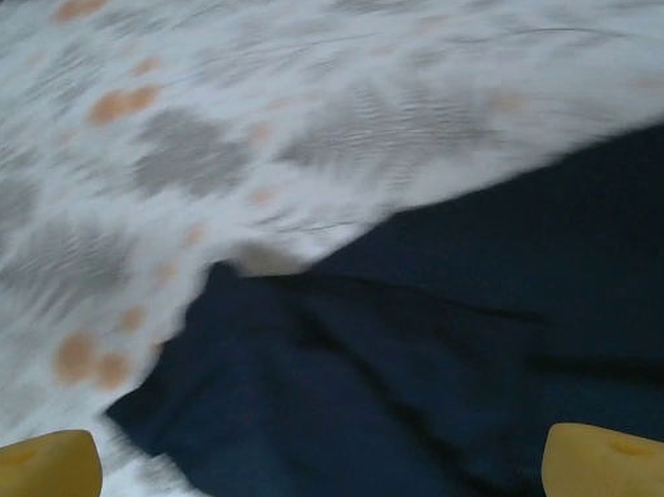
pixel [537, 216] depth estimate ... 11.9 inches.
pixel [300, 241] depth estimate ... 14.0 inches.
pixel [531, 372] depth estimate ... 10.2 inches.
pixel [604, 147] depth estimate ... 12.1 inches.
